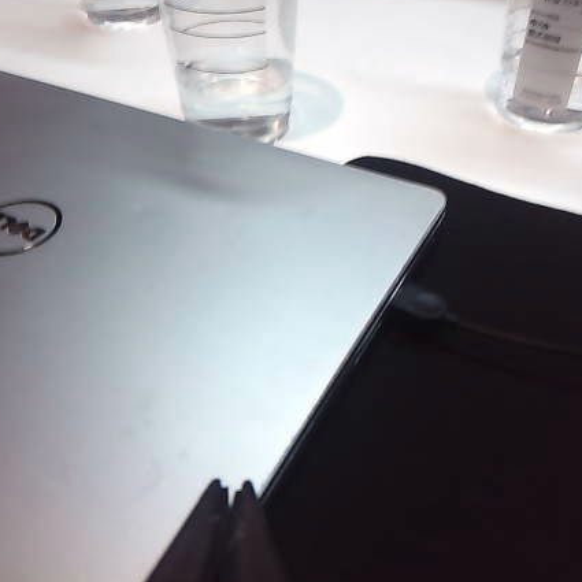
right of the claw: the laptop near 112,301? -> No
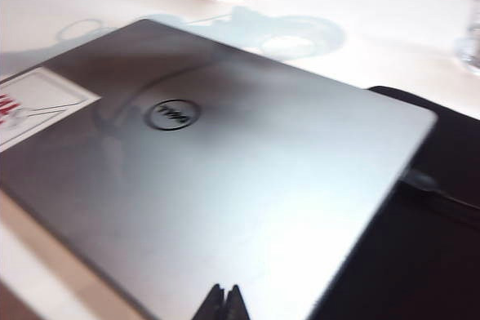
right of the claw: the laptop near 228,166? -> No
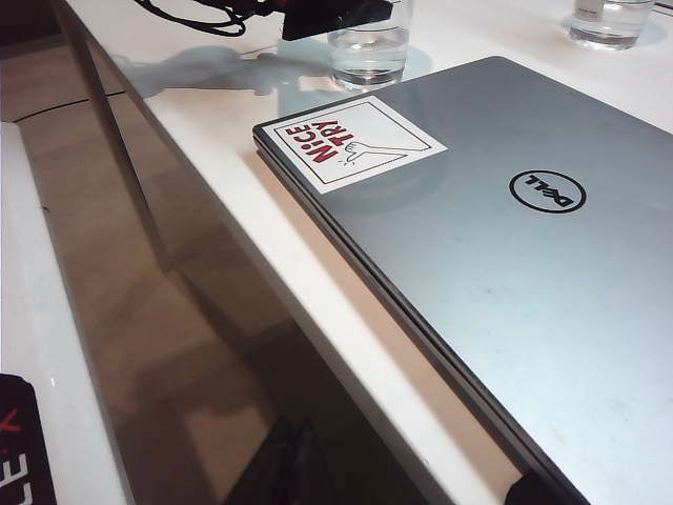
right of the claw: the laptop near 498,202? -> Yes
